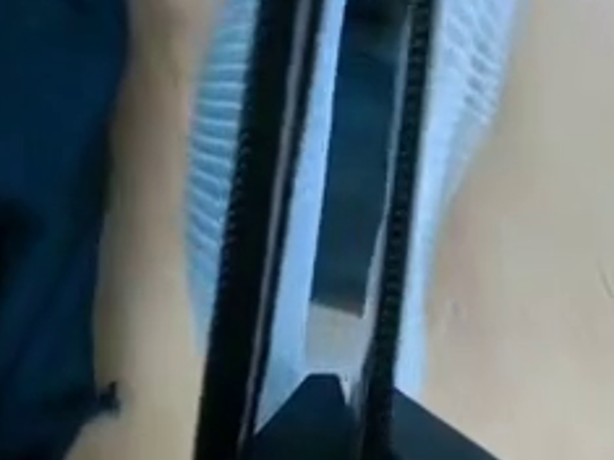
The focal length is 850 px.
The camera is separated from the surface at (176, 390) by 0.281 meters.
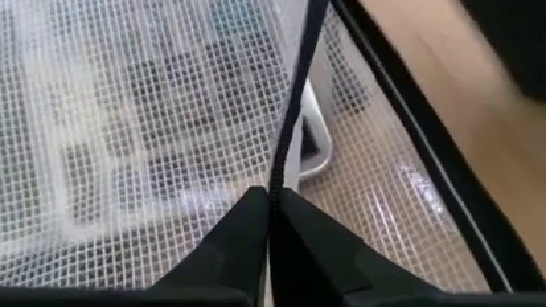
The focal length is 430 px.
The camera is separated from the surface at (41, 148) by 0.183 meters.
